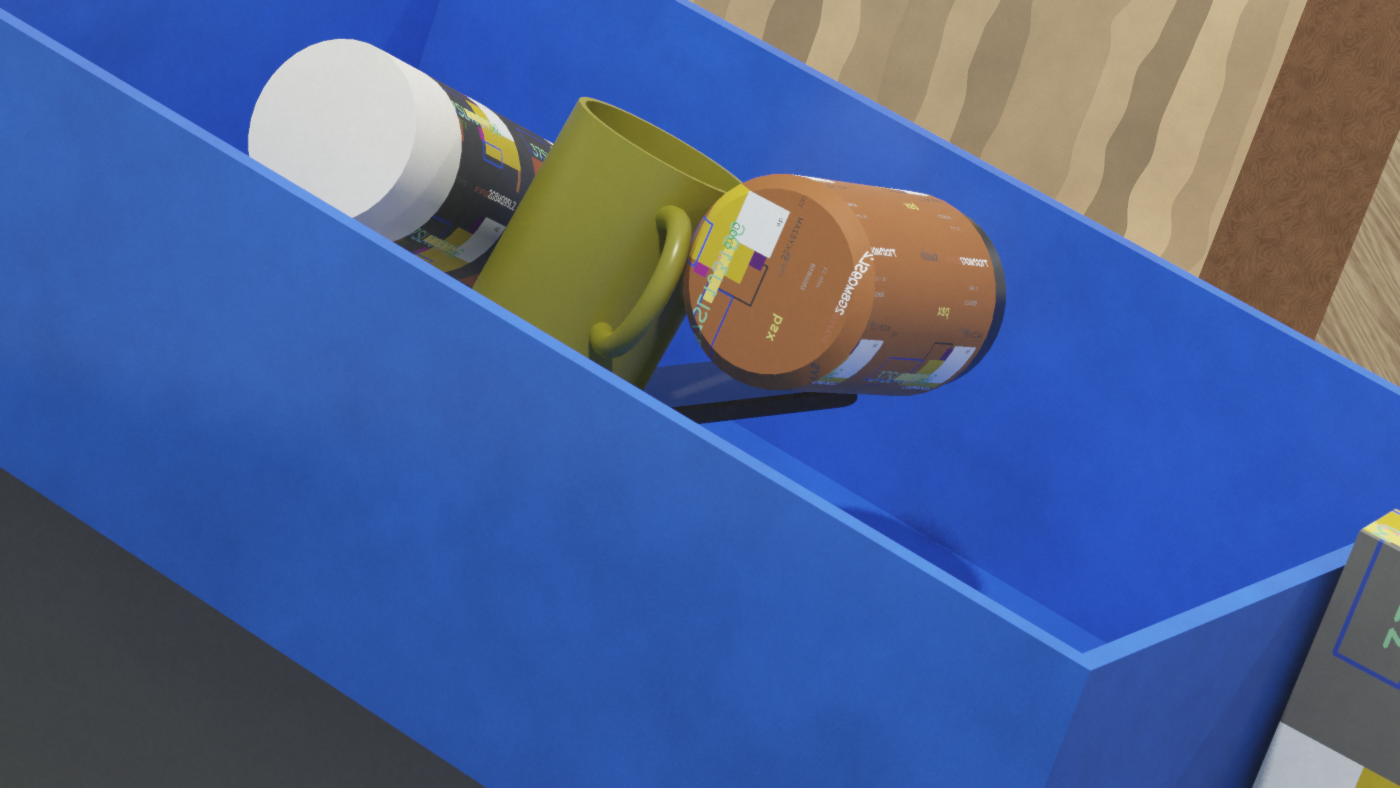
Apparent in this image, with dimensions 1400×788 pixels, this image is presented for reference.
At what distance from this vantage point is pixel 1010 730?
5.163ft

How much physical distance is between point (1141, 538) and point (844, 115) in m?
0.233

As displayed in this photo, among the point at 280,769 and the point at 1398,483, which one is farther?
the point at 1398,483

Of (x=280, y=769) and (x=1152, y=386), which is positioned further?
(x=1152, y=386)

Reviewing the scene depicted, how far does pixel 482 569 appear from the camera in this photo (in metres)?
1.692

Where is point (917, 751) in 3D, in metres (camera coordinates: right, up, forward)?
(0.076, -0.125, 1.596)

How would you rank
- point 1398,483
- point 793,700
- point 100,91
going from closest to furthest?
point 793,700 < point 100,91 < point 1398,483

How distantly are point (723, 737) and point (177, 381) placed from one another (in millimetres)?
275

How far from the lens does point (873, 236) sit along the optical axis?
1761 mm

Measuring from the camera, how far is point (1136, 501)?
198.3 centimetres

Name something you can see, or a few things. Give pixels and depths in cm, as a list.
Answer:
- jar (841,288): 175.5 cm

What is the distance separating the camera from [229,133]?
2065 millimetres

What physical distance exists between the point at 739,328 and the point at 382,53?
0.184m

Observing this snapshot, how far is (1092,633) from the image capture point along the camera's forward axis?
6.581 feet

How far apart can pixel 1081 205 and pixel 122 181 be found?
0.850 meters

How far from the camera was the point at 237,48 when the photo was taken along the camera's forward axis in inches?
80.26

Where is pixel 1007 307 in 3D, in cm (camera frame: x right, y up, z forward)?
(13.6, 3.8, 200.5)

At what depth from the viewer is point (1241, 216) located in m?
3.673
